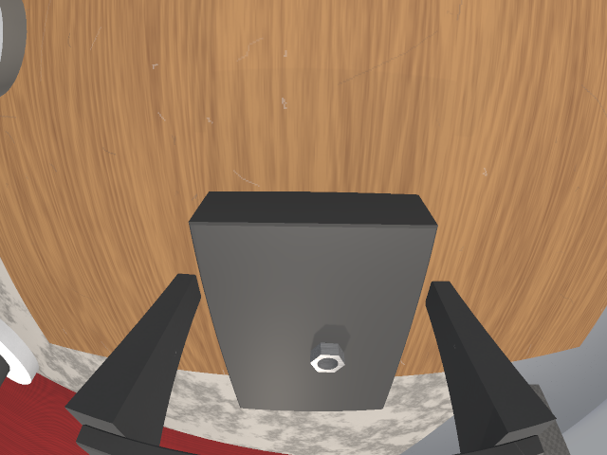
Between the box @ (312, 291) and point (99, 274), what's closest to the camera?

box @ (312, 291)

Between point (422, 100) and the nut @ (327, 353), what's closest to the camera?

point (422, 100)

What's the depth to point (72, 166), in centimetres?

12.0

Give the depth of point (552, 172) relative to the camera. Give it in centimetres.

11.3

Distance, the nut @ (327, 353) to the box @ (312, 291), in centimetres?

3.1

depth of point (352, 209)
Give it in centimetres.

11.0

